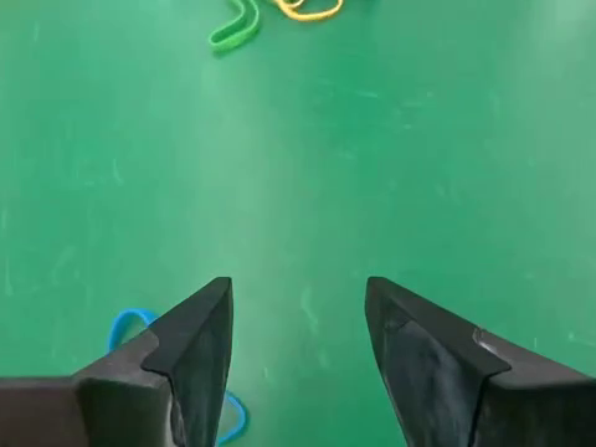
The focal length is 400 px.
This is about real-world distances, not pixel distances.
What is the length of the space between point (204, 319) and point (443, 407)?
45 mm

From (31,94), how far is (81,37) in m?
0.06

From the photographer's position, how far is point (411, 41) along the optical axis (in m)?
0.24

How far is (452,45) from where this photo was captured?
0.791ft

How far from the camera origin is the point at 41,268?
18.9 cm

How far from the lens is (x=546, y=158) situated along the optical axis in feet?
0.67

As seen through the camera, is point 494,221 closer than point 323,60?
Yes

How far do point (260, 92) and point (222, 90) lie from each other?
0.075 feet

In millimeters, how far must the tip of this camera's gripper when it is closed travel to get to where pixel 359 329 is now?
69

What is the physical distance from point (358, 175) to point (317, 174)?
0.02 meters

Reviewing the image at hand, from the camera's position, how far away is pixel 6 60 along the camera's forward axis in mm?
261

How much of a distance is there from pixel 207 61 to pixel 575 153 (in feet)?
0.67

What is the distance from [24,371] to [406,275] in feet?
0.57

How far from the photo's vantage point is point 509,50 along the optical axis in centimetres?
23.6

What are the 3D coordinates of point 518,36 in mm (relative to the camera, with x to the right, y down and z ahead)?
(125, -107, 241)

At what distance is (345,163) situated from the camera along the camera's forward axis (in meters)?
0.21

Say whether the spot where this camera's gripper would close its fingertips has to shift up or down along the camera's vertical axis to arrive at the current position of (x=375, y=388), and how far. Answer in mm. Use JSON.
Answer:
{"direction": "down", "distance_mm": 44}

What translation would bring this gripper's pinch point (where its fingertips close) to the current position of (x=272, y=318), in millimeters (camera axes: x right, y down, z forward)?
(-11, 21, 63)

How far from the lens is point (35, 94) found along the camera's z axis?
0.802ft

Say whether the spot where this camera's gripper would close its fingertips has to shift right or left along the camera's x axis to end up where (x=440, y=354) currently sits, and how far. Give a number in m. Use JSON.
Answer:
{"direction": "right", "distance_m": 0.024}

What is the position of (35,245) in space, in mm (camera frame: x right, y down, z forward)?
(-136, 11, 195)

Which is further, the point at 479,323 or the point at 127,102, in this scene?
the point at 127,102

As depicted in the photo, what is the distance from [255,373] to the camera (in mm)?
163

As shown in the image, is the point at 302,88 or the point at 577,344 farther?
the point at 302,88

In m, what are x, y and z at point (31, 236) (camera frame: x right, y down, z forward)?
(-0.139, 0.007, 0.197)

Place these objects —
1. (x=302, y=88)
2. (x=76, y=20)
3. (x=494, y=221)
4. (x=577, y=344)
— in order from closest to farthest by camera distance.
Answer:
(x=577, y=344) → (x=494, y=221) → (x=302, y=88) → (x=76, y=20)

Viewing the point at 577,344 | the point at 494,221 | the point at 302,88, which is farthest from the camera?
the point at 302,88
